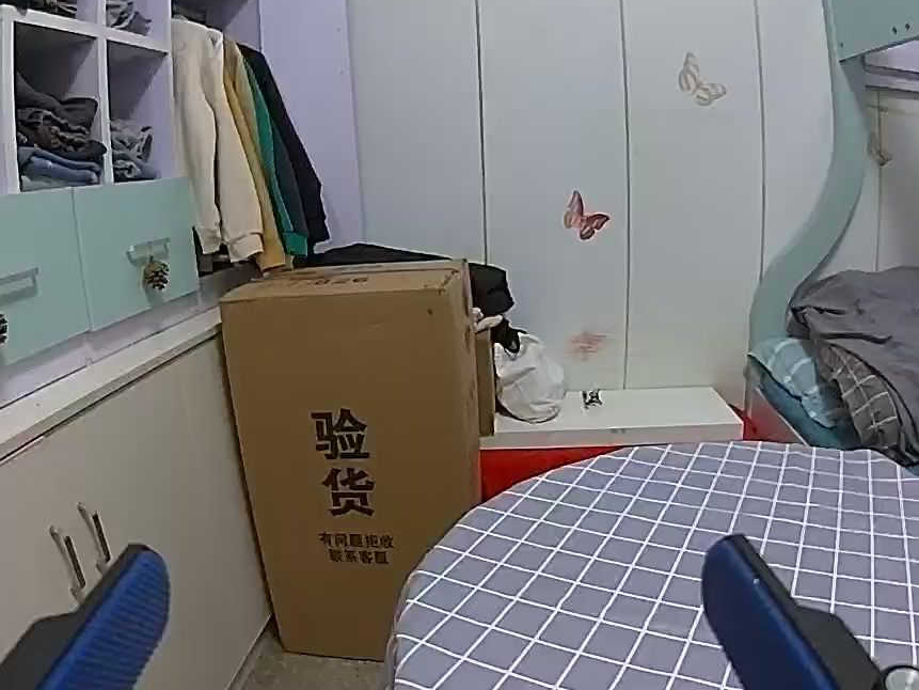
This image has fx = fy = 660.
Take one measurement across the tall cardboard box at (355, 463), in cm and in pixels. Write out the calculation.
Real size ≈ 46.5 cm
Edges: (245, 473), (478, 452)
Size in pixels = √((478 − 245)² + (473 − 452)²) = 234 px
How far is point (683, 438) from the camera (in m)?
1.546
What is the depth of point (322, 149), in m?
1.698
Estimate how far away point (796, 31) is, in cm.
149.3
